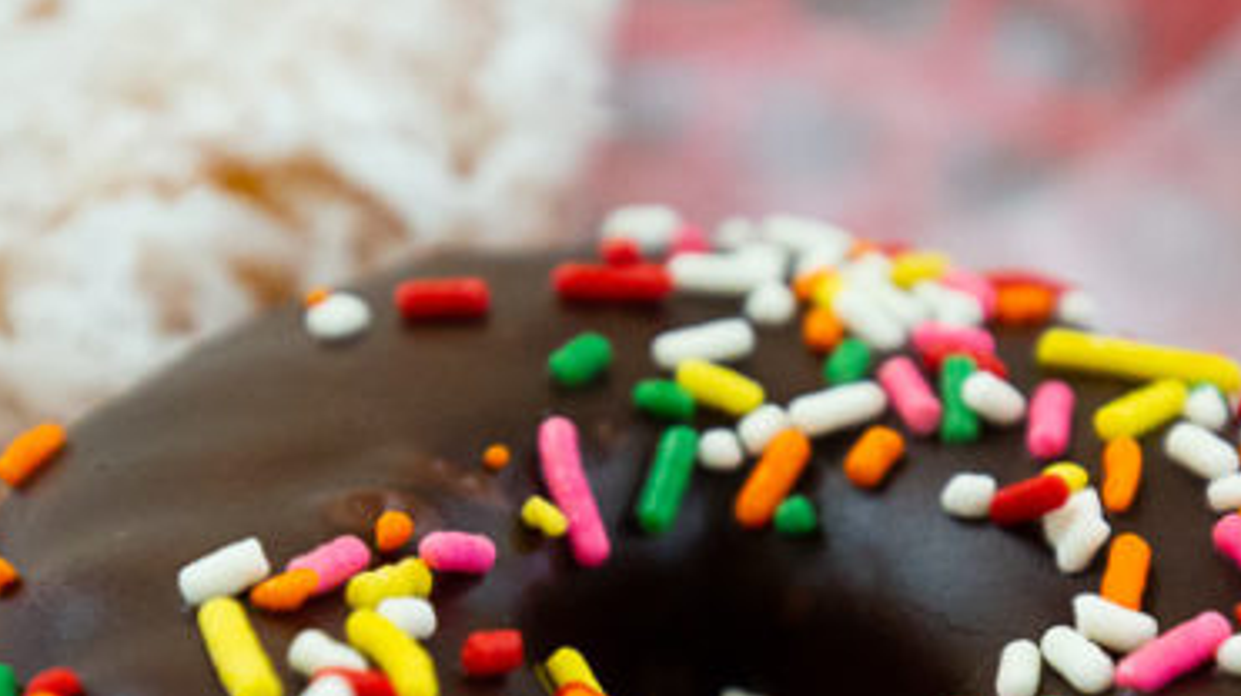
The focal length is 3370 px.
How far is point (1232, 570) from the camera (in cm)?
17.1
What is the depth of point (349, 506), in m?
0.170
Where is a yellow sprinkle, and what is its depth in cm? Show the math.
Position in the image: (1135, 359)
Edge pixels: (1031, 346), (1239, 376)
Apparent size = √((1239 - 1031)² + (376 - 346)²) = 210 px
Actual size ≈ 1.2 cm
Distance from the camera = focal length × actual size / apparent size = 3370 × 1.2 / 210 = 19.3 cm
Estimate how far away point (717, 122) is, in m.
0.277
